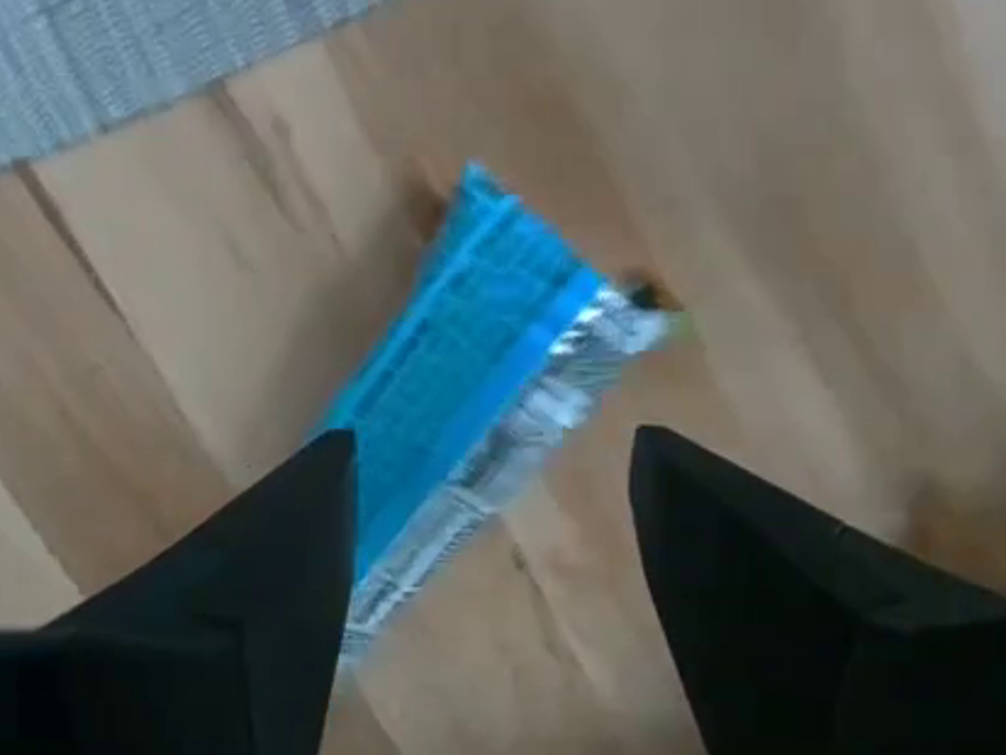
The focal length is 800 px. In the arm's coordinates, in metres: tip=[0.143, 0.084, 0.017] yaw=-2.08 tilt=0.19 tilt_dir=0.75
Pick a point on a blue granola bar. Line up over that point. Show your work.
Blue granola bar: pixel (478, 371)
Where the gripper would land: (503, 428)
Error right in the picture: about -0.004 m
Error up in the picture: about 0.008 m
Picture right, in the arm's axes = (cos(yaw), sin(yaw)) = (cos(-2.08), sin(-2.08)) = (-0.487, -0.873)
Picture up, in the arm's axes = (-sin(yaw), cos(yaw)) = (0.873, -0.487)
Move = error right * picture right + error up * picture up = -0.004 * (-0.487, -0.873) + 0.008 * (0.873, -0.487) = (0.009, 0.000) m
New position = tip + move = (0.143, 0.084) + (0.009, 0.000) = (0.152, 0.084) m
Distance to move = sqrt(0.009^2 + 0.000^2) = 0.009 m
Lined up before moving (within 0.02 m)? 0.009 < 0.02, so yes
